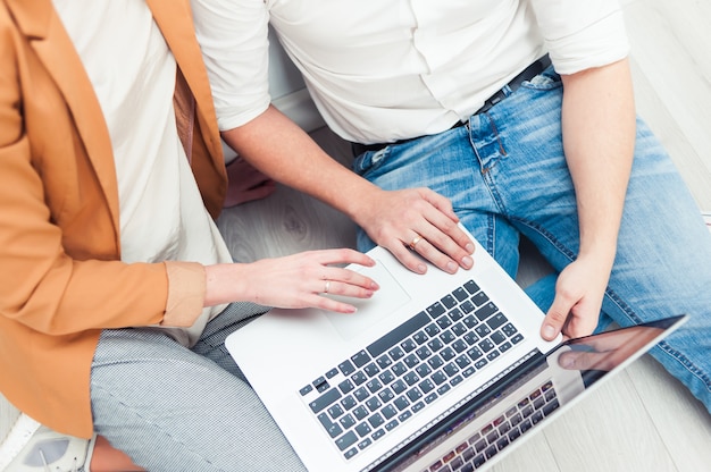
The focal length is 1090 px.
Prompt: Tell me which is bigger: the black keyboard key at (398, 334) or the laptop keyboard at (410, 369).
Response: The laptop keyboard.

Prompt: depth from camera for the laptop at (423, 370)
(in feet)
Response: 4.3 feet.

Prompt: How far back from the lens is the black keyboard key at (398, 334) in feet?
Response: 4.4 feet.

